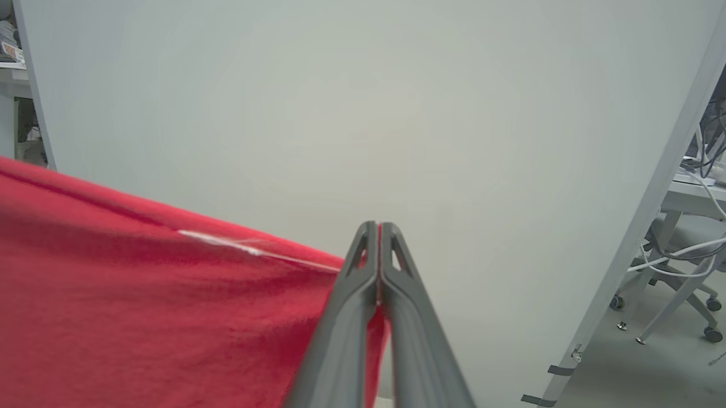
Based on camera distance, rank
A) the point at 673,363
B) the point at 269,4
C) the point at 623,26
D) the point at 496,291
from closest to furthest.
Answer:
the point at 623,26 → the point at 269,4 → the point at 496,291 → the point at 673,363

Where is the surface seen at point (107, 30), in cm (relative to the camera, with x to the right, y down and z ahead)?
(-46.6, -31.7, 53.4)

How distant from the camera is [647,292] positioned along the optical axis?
1.62 metres

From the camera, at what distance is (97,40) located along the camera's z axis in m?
0.55

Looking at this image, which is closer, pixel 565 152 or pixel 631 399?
pixel 565 152

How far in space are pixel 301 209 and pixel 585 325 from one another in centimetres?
54.1

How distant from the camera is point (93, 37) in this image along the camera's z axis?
547 millimetres

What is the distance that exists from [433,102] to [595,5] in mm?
221

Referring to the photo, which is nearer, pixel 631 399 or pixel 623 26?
pixel 623 26

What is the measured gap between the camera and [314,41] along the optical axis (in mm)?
453

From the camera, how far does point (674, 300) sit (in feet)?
4.22

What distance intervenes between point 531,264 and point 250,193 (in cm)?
51.5

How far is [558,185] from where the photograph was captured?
0.44 m

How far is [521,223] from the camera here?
0.47m

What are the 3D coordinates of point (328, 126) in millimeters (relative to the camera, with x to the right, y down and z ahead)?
(-56, -127, 496)

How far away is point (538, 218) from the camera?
46.1 centimetres

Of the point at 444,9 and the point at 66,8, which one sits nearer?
the point at 444,9

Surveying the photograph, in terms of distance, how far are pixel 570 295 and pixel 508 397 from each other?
0.890ft

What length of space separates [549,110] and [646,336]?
1539 mm

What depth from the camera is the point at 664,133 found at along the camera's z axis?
0.37 meters

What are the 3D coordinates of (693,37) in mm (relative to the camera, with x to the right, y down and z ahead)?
(393, -199, 330)

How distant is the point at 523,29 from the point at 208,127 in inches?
20.75

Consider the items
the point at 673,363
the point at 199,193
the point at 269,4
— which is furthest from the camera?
the point at 673,363
